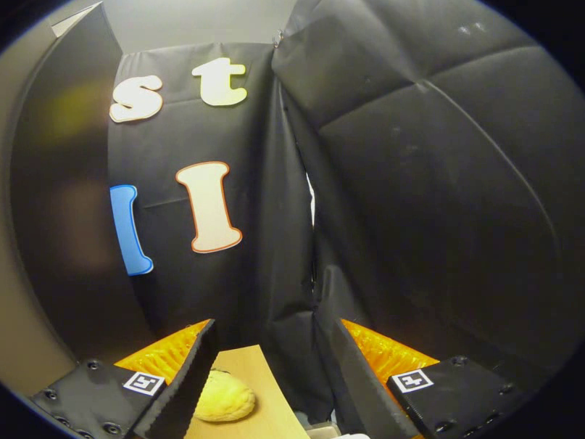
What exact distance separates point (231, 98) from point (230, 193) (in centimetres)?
39.6

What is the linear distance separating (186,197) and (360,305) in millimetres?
638

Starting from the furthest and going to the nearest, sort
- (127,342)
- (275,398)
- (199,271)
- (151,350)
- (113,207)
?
1. (199,271)
2. (113,207)
3. (275,398)
4. (127,342)
5. (151,350)

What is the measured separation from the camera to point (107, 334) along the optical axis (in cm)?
26.1

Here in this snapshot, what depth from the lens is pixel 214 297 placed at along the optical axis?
70.8 cm

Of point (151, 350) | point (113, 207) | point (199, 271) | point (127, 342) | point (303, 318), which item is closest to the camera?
point (151, 350)

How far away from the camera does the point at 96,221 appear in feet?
1.073

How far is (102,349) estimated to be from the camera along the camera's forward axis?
22.4cm

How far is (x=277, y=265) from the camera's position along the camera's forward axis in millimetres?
784

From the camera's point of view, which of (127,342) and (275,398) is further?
(275,398)

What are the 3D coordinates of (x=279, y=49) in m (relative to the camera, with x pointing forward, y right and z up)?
(0.681, -0.032, 0.759)

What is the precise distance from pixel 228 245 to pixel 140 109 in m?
0.614

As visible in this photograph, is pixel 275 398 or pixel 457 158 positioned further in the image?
pixel 275 398

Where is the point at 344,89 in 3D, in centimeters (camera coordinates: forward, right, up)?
(36.4, 10.2, 27.4)

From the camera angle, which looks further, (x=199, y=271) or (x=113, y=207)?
(x=199, y=271)

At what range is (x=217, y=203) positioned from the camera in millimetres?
703

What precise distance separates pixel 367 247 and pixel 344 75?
1.294ft

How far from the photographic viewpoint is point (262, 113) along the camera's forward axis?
2.488ft

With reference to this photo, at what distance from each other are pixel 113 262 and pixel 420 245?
0.566m

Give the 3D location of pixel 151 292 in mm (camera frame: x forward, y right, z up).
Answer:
(604, -442, -263)

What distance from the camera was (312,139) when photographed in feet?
1.935

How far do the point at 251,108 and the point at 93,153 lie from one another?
22.47 inches

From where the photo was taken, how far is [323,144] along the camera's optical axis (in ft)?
1.680
